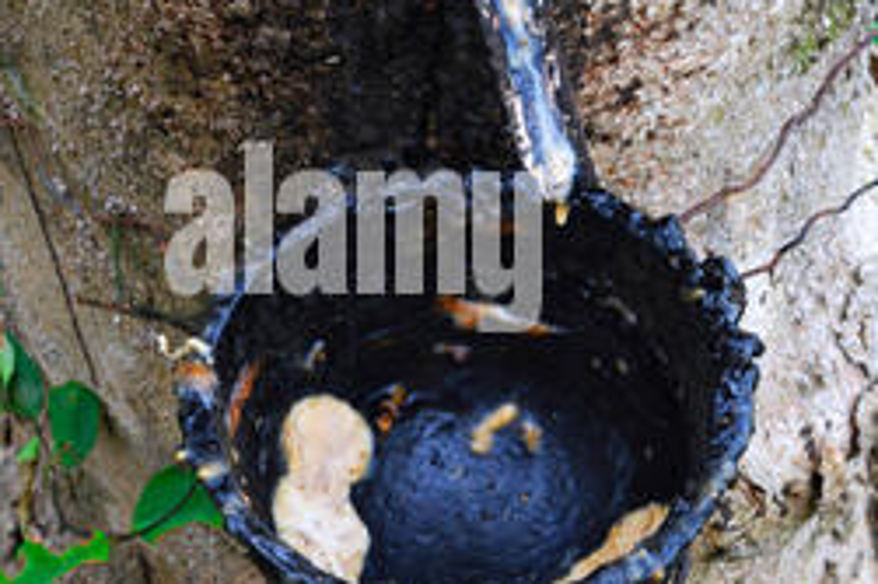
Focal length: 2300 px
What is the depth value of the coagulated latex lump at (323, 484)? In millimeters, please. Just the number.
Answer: 577
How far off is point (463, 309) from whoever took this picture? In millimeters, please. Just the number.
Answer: 575
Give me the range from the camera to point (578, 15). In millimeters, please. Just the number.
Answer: 511
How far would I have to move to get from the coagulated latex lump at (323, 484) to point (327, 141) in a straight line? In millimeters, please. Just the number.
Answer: 100
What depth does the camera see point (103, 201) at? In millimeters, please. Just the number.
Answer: 558
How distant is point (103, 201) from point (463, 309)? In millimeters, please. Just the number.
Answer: 94
